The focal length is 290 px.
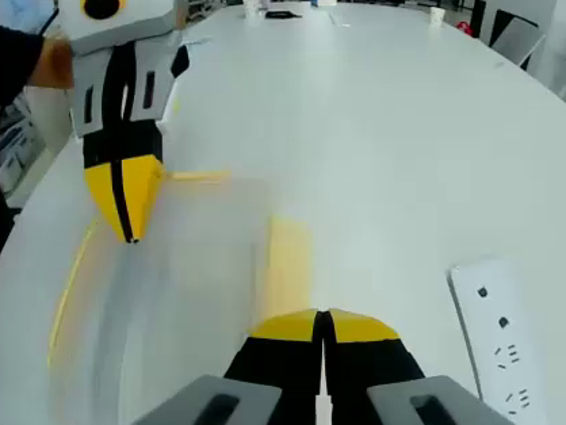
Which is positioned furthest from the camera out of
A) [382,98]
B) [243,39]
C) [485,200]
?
[243,39]

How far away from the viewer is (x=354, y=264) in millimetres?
235

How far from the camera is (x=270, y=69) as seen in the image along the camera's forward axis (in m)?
0.535

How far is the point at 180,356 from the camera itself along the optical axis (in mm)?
192

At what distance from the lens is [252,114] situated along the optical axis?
16.23 inches

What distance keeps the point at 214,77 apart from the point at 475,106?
0.522 metres

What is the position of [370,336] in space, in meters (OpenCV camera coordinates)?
(0.028, 0.042, 0.087)

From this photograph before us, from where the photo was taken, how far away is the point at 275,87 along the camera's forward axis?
474 mm

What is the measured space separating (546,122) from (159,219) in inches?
27.84

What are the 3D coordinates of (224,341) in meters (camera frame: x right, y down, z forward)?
(-0.047, 0.098, 0.200)

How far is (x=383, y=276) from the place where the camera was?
224mm

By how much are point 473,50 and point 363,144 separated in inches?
31.08

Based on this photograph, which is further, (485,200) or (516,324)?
(485,200)

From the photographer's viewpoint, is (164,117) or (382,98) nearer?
(164,117)

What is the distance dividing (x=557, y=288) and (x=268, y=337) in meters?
0.288

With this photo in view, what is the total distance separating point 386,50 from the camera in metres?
0.623

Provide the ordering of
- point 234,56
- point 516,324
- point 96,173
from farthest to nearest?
point 234,56
point 516,324
point 96,173

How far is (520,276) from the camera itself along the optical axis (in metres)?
0.197

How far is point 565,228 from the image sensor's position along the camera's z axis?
0.220 metres

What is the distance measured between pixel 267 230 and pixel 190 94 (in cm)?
36.0

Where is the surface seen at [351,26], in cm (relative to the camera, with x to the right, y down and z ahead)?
(22.2, -65.0, 82.5)

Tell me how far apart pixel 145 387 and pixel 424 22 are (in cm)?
149.6

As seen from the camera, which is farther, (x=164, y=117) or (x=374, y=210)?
(x=374, y=210)
